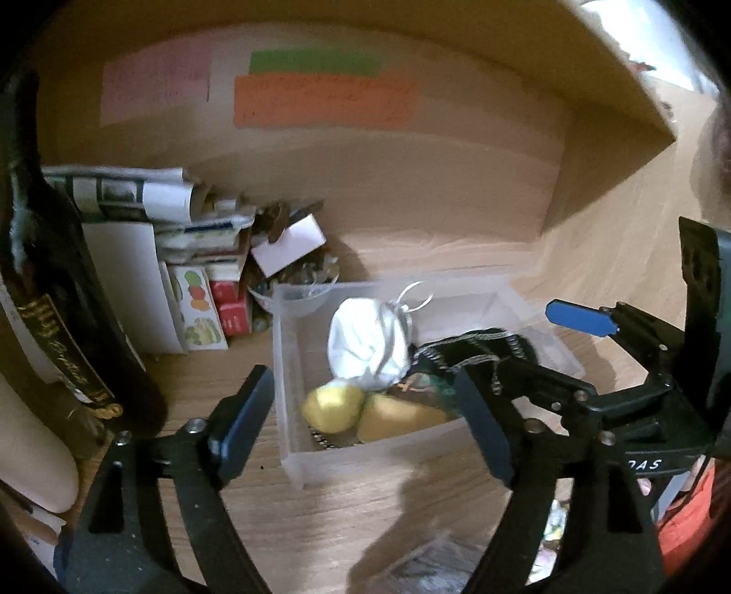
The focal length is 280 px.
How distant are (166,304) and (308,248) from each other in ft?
0.489

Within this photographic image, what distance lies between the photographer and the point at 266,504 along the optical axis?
0.156 m

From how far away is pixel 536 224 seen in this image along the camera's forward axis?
449mm

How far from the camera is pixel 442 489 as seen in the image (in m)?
0.178

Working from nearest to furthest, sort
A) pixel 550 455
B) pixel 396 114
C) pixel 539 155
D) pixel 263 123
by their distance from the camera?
pixel 550 455
pixel 263 123
pixel 396 114
pixel 539 155

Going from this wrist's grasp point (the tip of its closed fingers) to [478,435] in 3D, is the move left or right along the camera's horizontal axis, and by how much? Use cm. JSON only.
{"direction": "right", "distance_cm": 3.9}

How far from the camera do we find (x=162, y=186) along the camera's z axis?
14.8 cm

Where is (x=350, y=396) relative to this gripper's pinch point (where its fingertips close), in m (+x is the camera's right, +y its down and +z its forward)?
(-0.010, 0.039, 0.061)

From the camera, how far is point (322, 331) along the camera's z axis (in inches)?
11.47

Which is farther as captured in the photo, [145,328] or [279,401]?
[145,328]

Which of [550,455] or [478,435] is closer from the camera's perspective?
[550,455]

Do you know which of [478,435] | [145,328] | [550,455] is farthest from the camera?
[145,328]

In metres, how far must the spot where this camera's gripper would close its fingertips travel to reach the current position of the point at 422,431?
0.061

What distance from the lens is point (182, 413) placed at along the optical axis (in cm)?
20.1

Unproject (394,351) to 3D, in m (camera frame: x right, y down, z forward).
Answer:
(0.027, 0.050, 0.241)

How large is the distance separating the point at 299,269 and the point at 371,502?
0.763 feet

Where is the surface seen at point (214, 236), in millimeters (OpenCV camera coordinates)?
(-121, -46, 199)

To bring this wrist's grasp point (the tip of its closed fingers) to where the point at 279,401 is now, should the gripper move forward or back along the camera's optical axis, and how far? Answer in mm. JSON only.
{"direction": "forward", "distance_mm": 22}

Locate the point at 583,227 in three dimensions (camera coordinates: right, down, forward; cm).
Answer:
(37.6, -11.5, 36.3)

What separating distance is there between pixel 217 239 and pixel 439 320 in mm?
252

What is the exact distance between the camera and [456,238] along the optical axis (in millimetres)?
420

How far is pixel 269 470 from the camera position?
179 millimetres

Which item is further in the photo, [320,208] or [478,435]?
[320,208]

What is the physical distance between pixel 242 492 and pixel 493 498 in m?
0.201

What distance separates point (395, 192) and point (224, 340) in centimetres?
27.2

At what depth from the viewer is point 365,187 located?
13.04 inches

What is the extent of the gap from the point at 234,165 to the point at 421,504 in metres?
0.373
